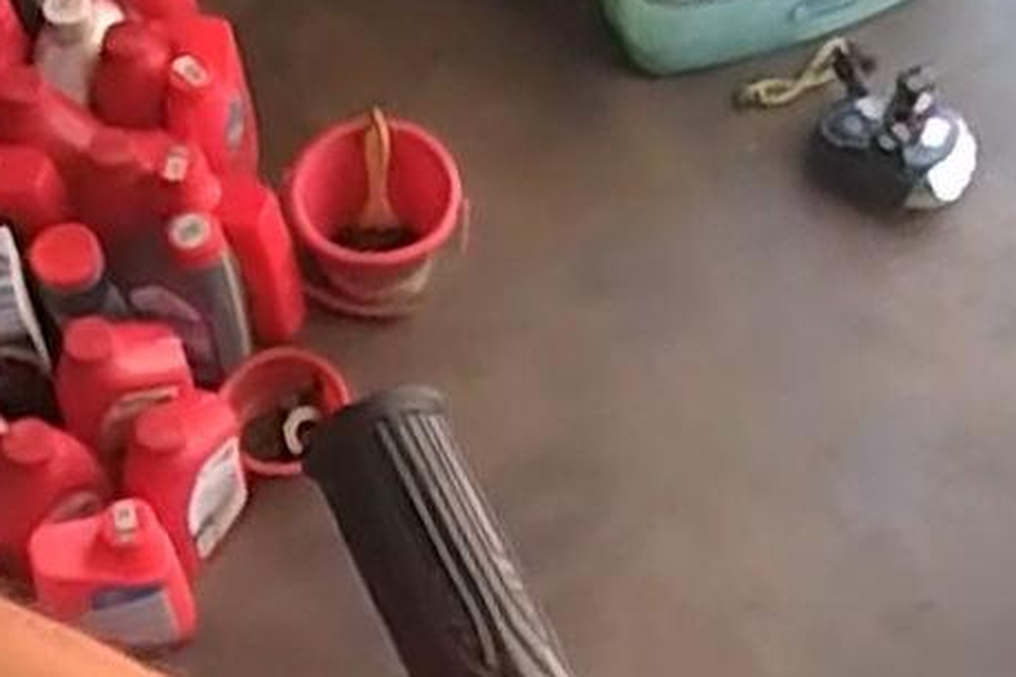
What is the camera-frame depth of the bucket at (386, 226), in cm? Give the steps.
Edges: (375, 108), (375, 319)
Real size across the line of sight ≈ 19.5 cm
Size in pixels = 319 − 108 = 211 px
Focal length ≈ 1690 px
Depth = focal length × real size / size in pixels = 1690 × 19.5 / 211 = 156.2 cm
